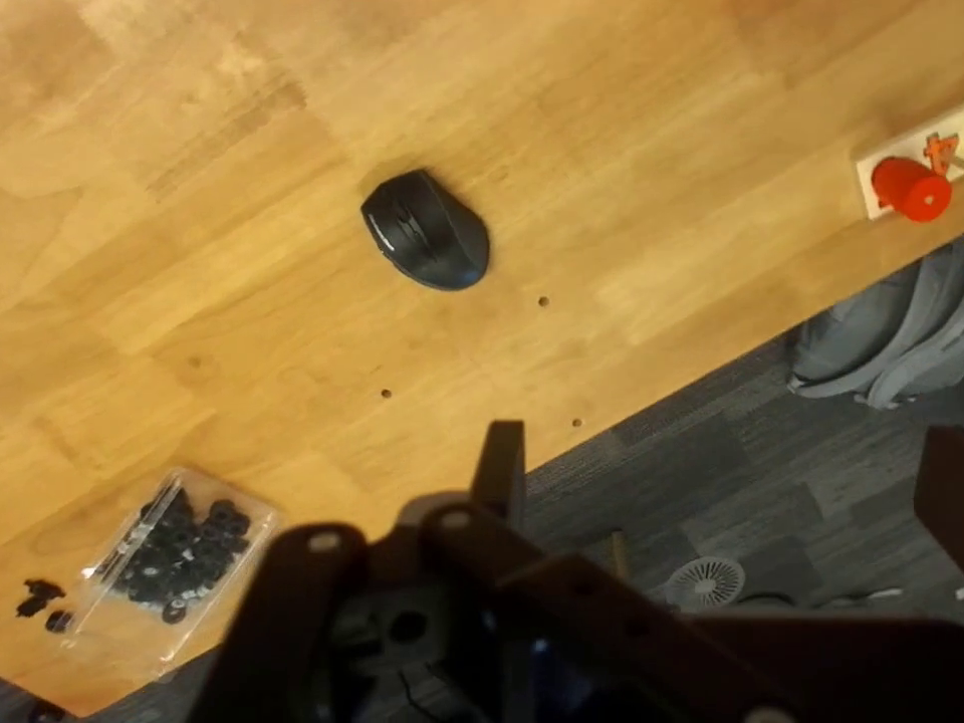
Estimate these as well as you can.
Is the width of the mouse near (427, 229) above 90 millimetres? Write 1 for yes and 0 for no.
0
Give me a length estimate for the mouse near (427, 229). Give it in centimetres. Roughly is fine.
About 10 centimetres
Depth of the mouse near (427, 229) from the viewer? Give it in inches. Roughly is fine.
About 21 inches
